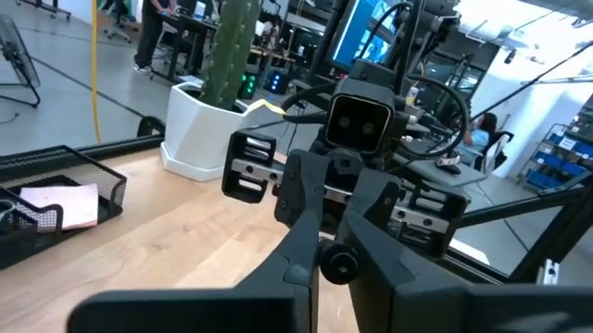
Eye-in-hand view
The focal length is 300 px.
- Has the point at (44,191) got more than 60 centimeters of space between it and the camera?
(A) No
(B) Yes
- A
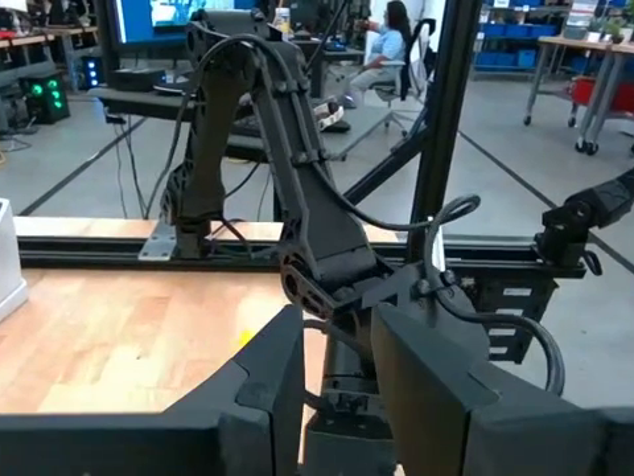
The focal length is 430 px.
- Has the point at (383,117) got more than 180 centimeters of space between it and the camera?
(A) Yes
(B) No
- B
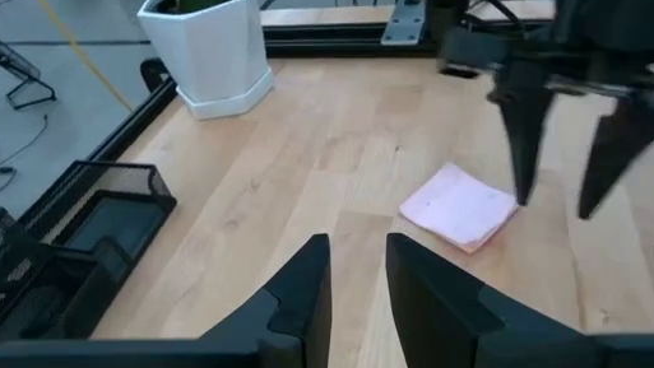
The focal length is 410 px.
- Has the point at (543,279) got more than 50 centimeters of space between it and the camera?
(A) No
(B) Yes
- A
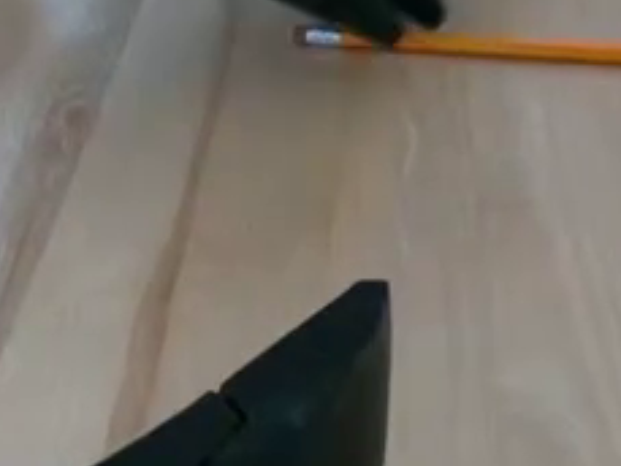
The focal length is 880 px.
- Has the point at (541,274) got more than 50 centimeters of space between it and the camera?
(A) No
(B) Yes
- A
